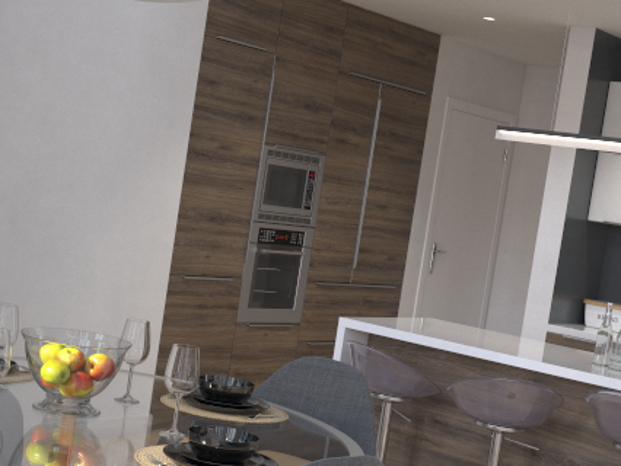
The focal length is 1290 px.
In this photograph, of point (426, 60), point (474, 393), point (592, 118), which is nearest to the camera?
point (474, 393)

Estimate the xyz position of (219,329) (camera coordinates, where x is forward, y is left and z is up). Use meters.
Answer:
(7.06, 0.50, -0.53)

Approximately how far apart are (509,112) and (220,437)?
6.69 metres

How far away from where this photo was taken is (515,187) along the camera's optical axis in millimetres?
9379

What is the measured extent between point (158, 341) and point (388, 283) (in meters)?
2.12

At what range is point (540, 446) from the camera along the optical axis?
5433 mm

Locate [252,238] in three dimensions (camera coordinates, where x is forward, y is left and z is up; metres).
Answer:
(7.17, 0.32, -0.03)

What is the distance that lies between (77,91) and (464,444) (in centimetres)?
239

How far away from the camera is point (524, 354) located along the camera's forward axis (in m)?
5.43

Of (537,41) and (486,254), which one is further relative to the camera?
(486,254)

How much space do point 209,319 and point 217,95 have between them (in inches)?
47.6

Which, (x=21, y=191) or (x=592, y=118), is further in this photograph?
(x=592, y=118)

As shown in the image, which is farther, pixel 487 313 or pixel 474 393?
pixel 487 313

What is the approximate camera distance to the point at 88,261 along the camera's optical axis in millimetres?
6200

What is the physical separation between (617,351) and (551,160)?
6.95 ft

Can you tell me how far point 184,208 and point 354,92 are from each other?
1567 mm

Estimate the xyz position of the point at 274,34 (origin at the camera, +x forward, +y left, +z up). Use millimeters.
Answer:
(7074, 196, 1086)

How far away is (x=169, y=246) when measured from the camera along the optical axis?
6644 mm

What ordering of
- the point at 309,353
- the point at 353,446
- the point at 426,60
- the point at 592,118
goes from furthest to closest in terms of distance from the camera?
the point at 426,60 > the point at 309,353 > the point at 592,118 > the point at 353,446

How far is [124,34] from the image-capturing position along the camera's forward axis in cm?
618

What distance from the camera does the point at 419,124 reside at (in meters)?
8.36

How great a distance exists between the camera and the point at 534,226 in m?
9.27

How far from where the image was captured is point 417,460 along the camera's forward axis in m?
5.78
